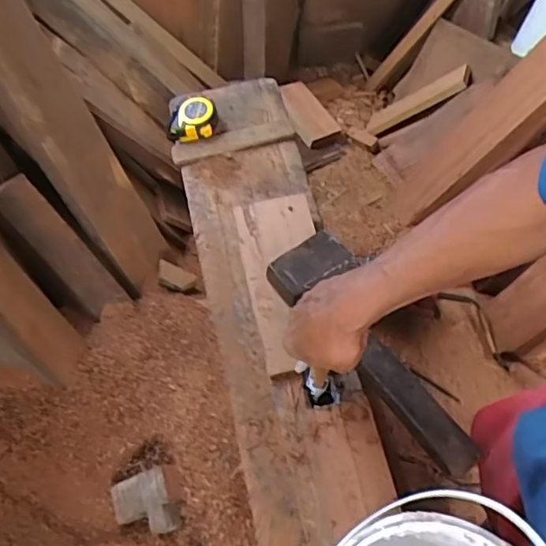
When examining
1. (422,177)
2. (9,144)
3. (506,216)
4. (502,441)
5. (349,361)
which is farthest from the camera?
(422,177)

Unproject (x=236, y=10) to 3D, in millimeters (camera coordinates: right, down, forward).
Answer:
(-90, -645, 1403)

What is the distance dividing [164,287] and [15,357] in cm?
39.4

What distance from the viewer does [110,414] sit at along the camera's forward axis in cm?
92.4

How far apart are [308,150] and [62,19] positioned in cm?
63.6

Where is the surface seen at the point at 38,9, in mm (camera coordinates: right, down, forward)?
(-438, -491, 1063)

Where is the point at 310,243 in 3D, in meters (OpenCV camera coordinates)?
(0.047, -0.037, 0.717)

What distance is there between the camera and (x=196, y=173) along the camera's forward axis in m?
0.85

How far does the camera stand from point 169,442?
911 mm

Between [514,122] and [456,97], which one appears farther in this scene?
[456,97]

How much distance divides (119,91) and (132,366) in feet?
1.96

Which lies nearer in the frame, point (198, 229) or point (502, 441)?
point (502, 441)

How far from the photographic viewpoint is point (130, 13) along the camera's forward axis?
4.253 ft

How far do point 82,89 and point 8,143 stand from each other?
7.24 inches

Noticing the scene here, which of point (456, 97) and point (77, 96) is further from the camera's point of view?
point (456, 97)

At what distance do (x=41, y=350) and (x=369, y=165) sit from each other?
3.112ft

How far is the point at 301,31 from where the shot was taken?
5.153ft

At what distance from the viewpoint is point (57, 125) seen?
1.00 metres

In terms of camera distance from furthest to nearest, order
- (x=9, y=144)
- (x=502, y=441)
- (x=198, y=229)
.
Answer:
(x=9, y=144), (x=198, y=229), (x=502, y=441)

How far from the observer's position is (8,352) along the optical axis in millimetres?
807

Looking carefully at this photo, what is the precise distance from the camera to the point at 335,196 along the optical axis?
4.662ft

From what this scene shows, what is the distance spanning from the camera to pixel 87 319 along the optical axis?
3.480 feet

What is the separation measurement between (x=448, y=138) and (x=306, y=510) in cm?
100.0
